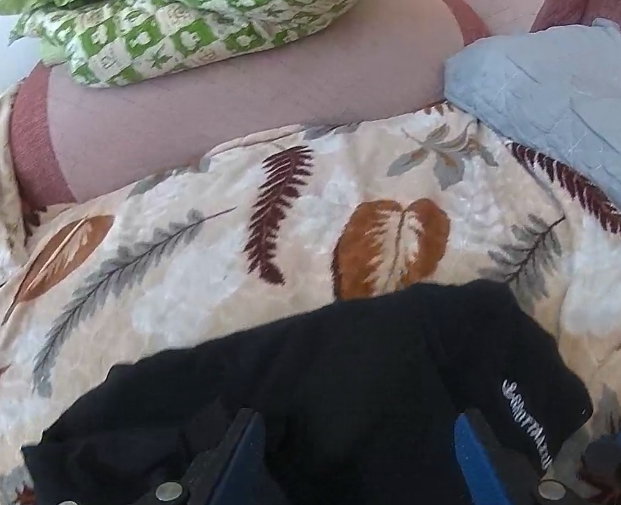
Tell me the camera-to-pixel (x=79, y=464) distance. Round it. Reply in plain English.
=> I'd say 16 centimeters.
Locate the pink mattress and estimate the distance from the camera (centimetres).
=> (x=252, y=119), 49 centimeters
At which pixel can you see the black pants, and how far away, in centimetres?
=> (x=362, y=369), 20 centimeters
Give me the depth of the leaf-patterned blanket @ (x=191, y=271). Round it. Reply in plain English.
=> Its depth is about 32 centimeters.
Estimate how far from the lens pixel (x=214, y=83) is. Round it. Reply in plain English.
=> Its depth is about 45 centimeters.
